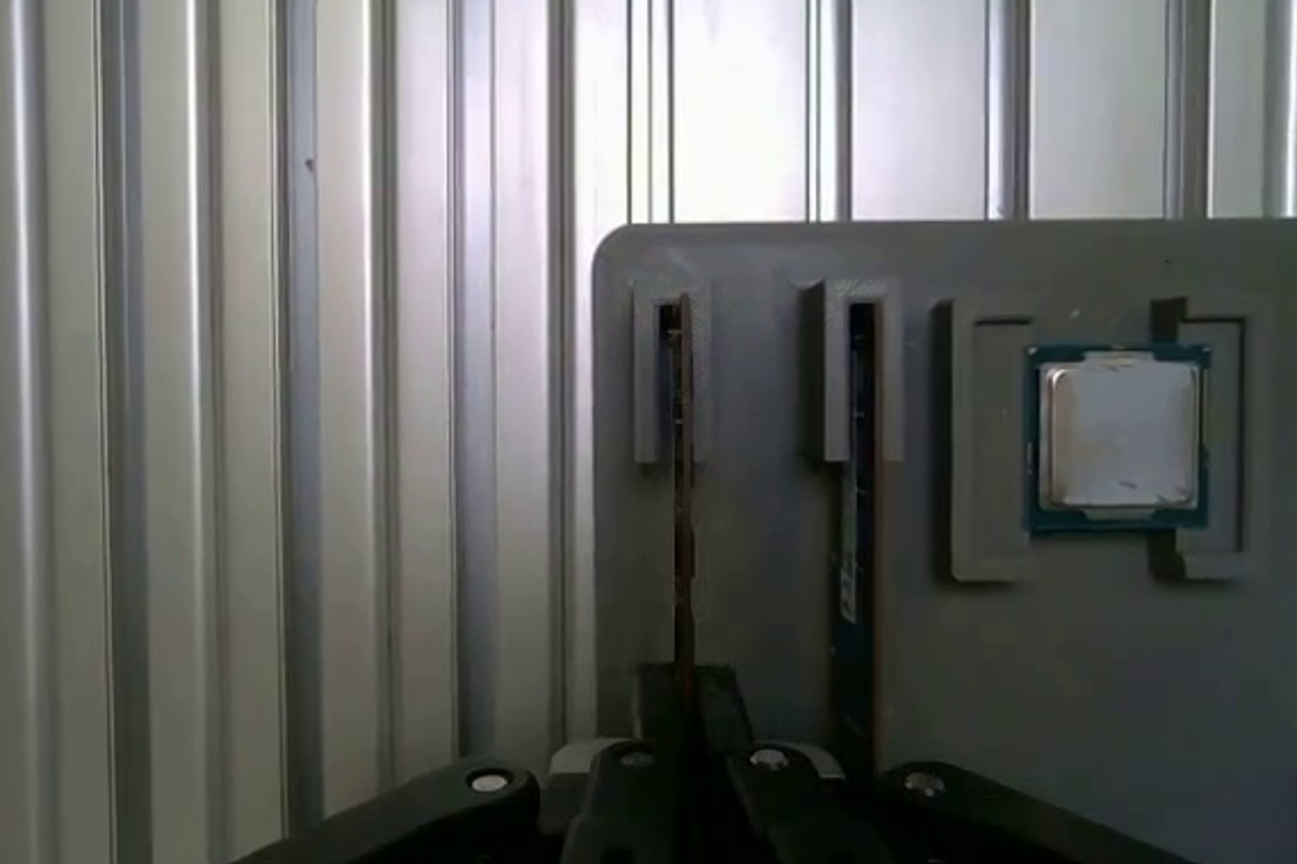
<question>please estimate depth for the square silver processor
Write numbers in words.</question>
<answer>Eighteen centimetres.</answer>
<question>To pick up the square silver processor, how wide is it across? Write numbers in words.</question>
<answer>Three centimetres.</answer>
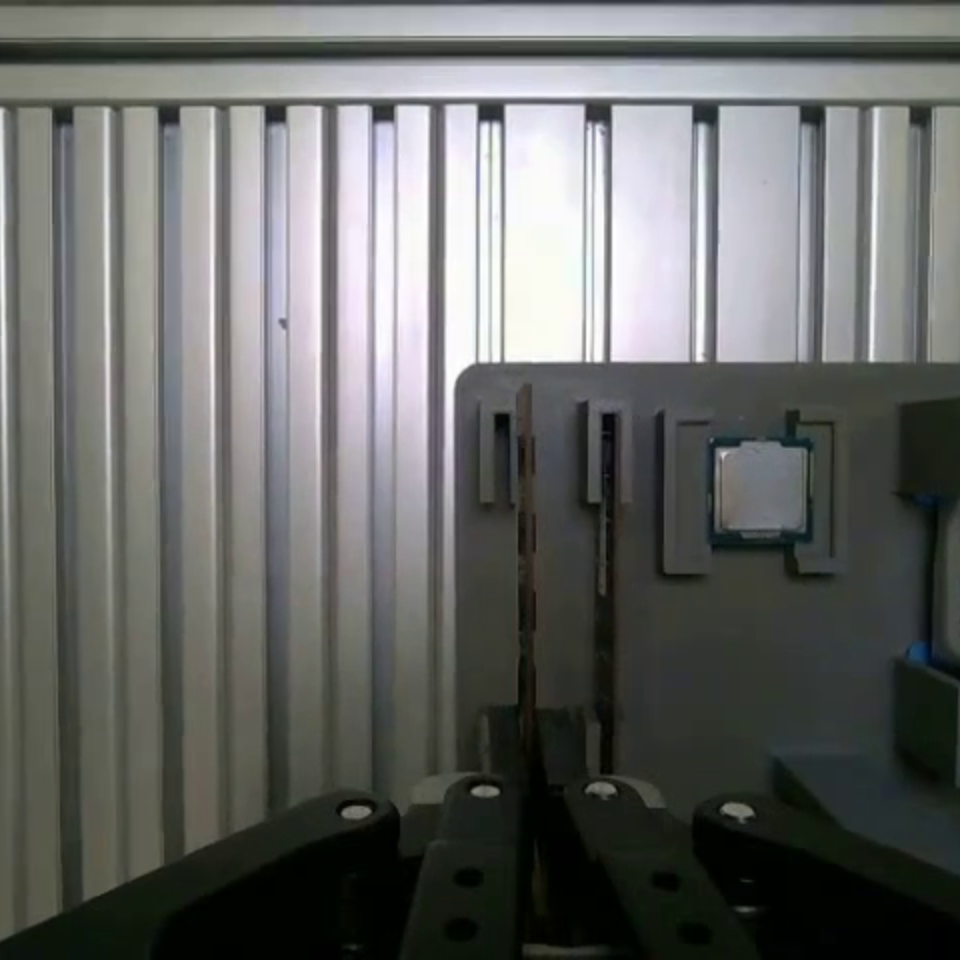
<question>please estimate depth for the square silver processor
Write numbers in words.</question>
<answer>Twenty-seven centimetres.</answer>
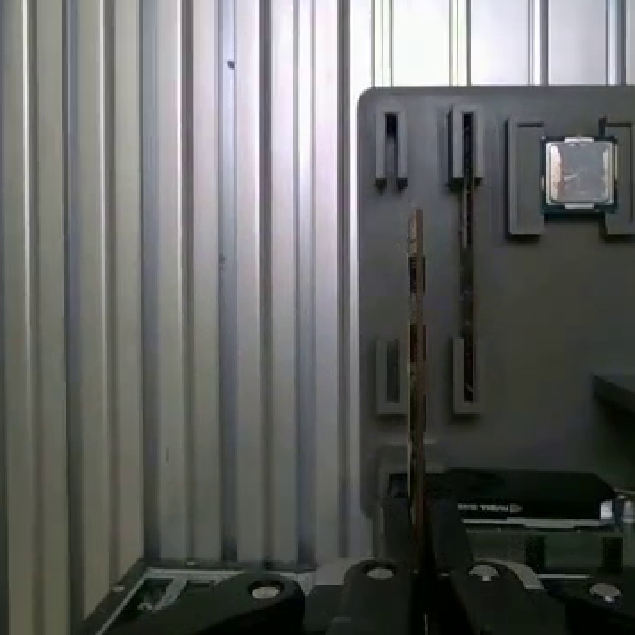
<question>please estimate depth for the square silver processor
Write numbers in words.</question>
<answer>Thirty-three centimetres.</answer>
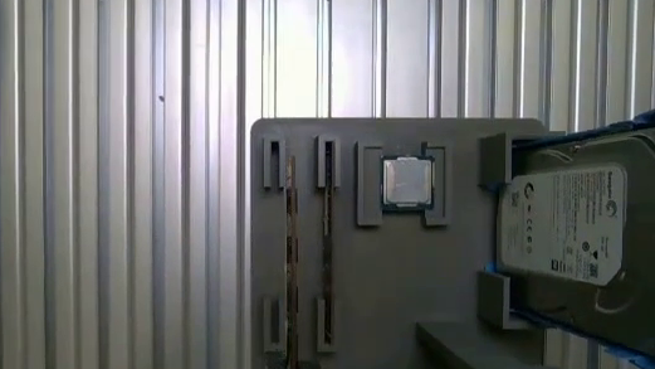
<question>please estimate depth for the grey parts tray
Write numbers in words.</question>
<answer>Thirty-five centimetres.</answer>
